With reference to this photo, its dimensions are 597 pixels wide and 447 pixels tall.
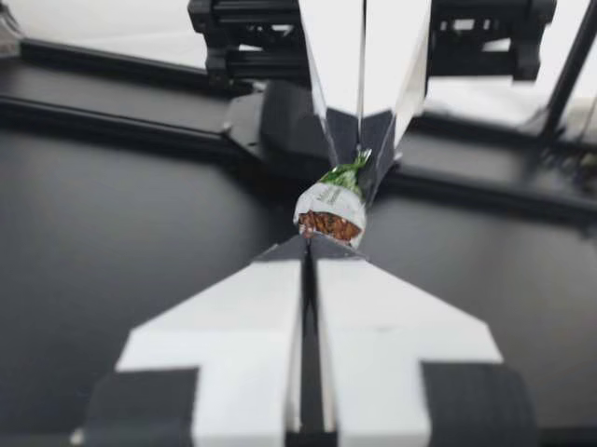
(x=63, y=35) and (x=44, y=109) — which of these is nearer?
(x=44, y=109)

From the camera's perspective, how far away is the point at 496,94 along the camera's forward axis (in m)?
0.85

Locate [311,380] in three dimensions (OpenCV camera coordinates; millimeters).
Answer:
(-4, 110, 410)

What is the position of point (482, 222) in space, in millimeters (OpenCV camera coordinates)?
(171, 2, 615)

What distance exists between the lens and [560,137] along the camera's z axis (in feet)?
2.59

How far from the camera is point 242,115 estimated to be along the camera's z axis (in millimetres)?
668

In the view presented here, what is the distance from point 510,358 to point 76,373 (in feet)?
1.04

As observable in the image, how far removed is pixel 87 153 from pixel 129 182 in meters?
0.07

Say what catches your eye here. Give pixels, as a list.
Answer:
- candy [331, 206]

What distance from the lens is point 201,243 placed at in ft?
1.68

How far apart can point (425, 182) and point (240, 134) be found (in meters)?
0.21

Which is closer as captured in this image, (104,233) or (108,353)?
(108,353)

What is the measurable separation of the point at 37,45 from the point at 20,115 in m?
0.19

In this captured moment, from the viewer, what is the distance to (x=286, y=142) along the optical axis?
616 millimetres

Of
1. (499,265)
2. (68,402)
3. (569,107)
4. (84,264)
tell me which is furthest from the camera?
(569,107)

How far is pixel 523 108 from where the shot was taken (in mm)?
819

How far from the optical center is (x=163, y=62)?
777mm

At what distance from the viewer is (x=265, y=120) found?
0.62m
